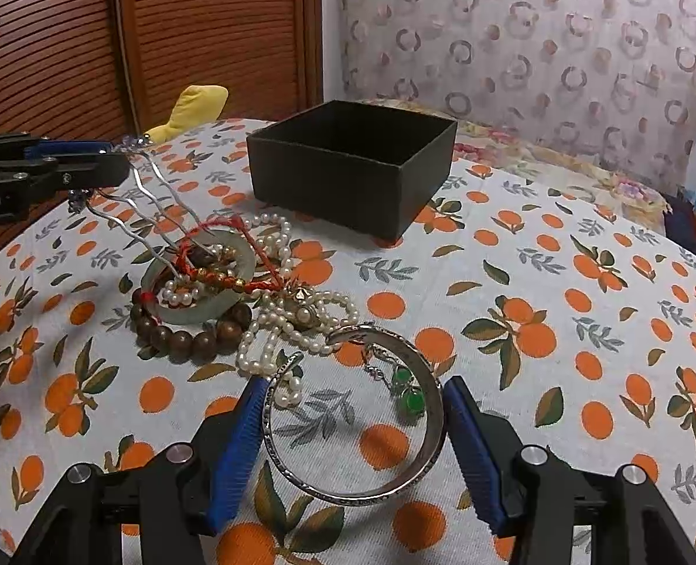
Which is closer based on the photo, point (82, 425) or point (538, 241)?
point (82, 425)

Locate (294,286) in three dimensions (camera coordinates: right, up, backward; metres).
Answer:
(-0.030, -0.002, -0.198)

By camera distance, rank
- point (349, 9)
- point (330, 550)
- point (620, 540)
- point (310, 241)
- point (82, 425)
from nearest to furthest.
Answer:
point (620, 540) → point (330, 550) → point (82, 425) → point (310, 241) → point (349, 9)

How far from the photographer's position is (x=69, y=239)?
26.6 centimetres

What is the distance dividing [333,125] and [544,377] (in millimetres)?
296

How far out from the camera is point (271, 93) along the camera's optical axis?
1.143 metres

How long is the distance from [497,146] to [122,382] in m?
1.312

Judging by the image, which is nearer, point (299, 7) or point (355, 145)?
point (355, 145)

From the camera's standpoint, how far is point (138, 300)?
19.1 centimetres

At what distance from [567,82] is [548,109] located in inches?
8.17

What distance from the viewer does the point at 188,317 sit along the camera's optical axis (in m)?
0.189

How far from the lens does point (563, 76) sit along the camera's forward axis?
4.770 feet

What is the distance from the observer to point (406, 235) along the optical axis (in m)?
0.253

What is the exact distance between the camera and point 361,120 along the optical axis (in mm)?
325

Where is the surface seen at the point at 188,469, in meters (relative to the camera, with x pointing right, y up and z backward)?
(-0.037, -0.042, -0.069)

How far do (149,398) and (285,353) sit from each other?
76 millimetres

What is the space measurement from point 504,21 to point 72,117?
6.493ft

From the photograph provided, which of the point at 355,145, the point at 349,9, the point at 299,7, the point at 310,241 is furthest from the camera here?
the point at 349,9

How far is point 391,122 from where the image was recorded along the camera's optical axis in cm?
31.3

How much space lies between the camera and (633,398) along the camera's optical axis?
0.146 m

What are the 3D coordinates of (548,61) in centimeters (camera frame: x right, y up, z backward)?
(106.1, 120.1, -144.5)

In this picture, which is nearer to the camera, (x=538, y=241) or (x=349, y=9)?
(x=538, y=241)

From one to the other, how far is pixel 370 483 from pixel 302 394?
2.06 inches
